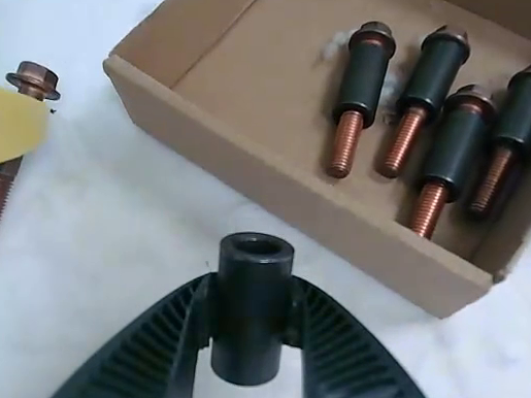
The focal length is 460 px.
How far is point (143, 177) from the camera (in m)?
0.197
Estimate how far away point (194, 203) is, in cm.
19.2
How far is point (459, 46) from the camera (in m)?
0.199
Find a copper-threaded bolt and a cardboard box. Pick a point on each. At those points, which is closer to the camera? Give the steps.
Copper-threaded bolt: pixel (412, 120), depth ≈ 19.2 cm
Cardboard box: pixel (223, 73), depth ≈ 21.6 cm
Compare the depths: 19.2 < 21.6
Closer: copper-threaded bolt
